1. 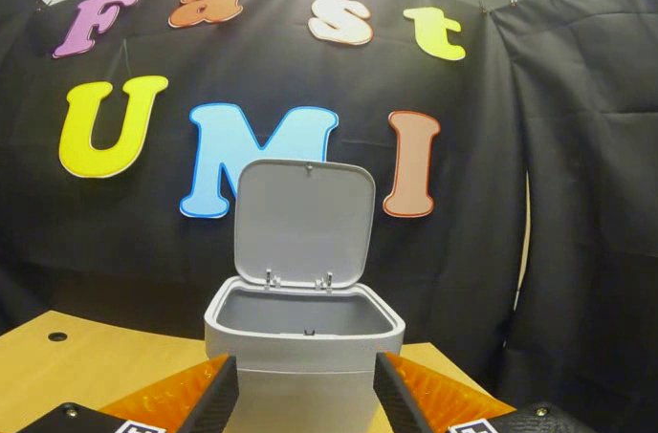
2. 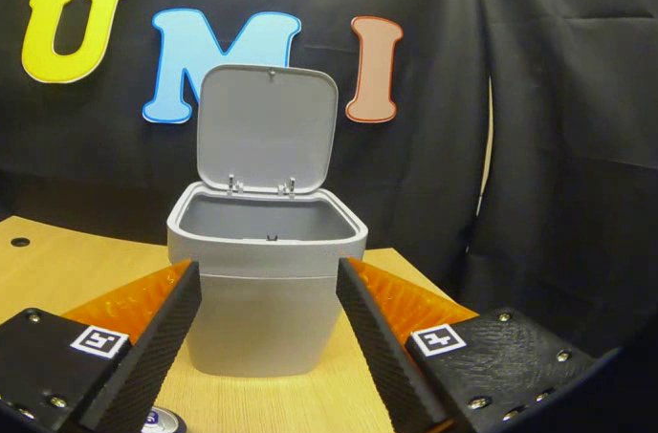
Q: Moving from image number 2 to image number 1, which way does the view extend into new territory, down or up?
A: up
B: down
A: A
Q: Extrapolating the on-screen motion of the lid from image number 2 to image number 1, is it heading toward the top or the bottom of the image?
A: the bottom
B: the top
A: A
